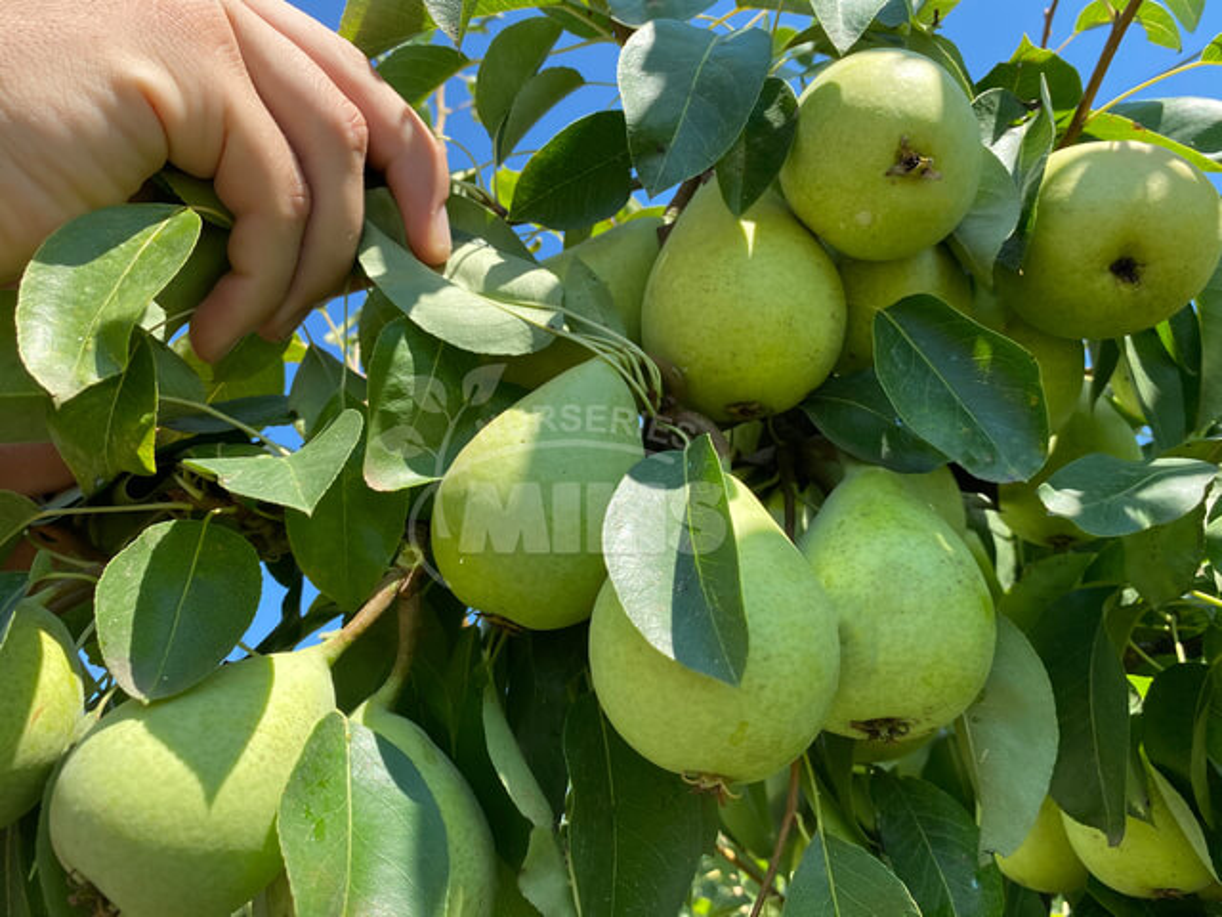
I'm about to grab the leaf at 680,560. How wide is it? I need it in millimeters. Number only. 35
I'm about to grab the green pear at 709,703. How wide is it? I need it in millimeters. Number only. 68
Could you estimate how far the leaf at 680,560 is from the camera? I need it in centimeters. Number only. 45.3
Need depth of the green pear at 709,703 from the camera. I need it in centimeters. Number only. 44.1
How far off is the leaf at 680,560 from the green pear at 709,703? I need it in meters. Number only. 0.040
